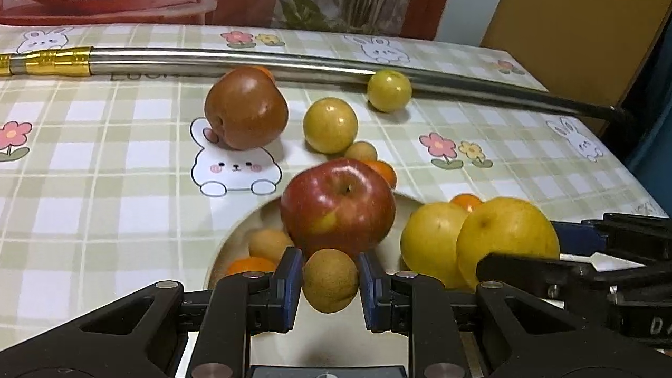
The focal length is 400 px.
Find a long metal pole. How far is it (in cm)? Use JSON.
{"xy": [78, 62], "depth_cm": 33.6}
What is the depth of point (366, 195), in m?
0.232
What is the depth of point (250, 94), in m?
0.294
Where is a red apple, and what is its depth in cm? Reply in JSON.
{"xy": [336, 205], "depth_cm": 22.2}
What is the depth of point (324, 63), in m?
0.418
